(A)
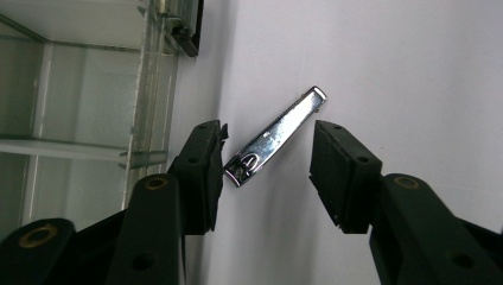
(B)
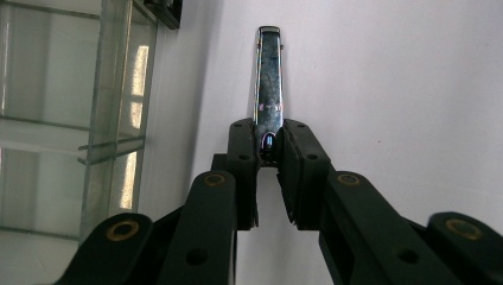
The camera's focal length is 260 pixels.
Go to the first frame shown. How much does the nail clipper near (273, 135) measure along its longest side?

5.7 cm

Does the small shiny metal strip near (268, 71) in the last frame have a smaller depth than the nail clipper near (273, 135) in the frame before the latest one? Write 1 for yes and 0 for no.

1

